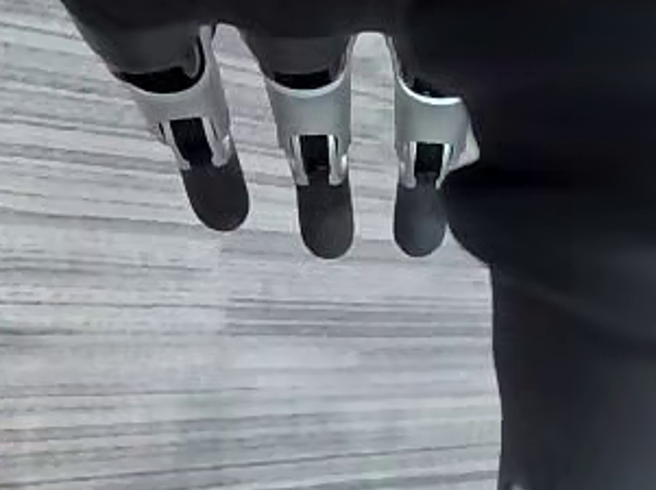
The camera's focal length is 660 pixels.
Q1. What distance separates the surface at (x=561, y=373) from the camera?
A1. 2.6 in.

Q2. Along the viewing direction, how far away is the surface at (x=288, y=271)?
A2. 24.8 in.

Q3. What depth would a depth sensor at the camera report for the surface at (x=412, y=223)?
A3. 6.4 in.

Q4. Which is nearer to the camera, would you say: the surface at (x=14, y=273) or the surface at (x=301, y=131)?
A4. The surface at (x=301, y=131).

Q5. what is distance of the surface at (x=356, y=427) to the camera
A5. 24.2 in.

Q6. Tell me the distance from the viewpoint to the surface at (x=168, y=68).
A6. 5.1 in.

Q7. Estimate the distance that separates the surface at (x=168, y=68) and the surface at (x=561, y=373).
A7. 3.6 in.

